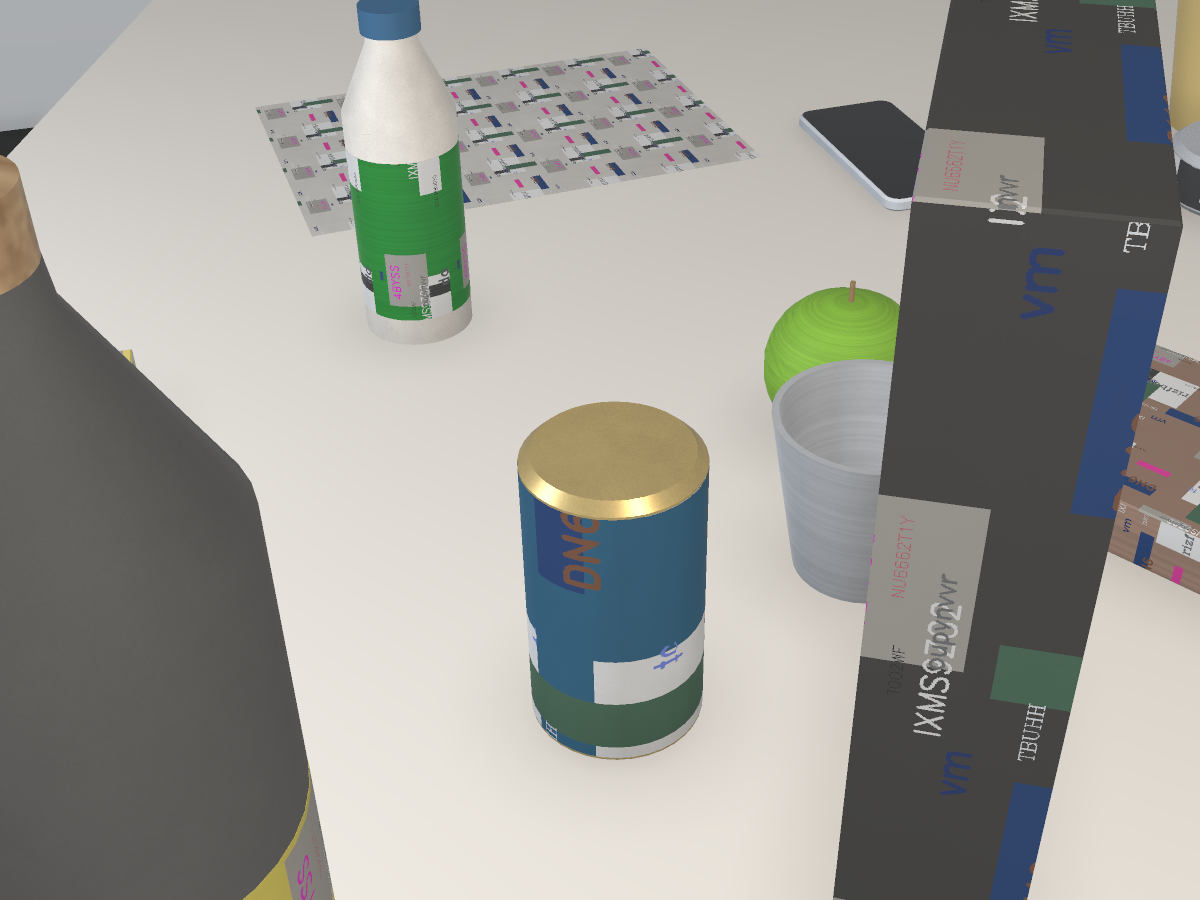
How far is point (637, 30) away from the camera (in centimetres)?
117.6

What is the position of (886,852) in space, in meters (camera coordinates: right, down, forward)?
(0.077, 0.108, 0.401)

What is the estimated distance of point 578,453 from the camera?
512mm

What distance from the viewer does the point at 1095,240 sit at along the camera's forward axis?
0.288 metres

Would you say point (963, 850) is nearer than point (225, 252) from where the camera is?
Yes

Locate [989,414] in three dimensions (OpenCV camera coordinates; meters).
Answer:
(0.082, -0.007, 0.316)

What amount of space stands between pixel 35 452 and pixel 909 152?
0.787 meters

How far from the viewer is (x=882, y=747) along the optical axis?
1.245 feet

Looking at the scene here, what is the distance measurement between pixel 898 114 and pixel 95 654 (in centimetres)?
84.3

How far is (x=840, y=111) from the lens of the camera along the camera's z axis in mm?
1022

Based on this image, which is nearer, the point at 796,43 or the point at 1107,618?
the point at 1107,618

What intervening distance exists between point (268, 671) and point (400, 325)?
498 millimetres

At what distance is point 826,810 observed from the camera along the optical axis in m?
0.540

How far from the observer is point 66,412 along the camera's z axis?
10.54 inches

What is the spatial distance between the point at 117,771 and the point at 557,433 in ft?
0.846

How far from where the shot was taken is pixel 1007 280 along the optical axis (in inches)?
11.70

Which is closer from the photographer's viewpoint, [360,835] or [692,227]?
[360,835]
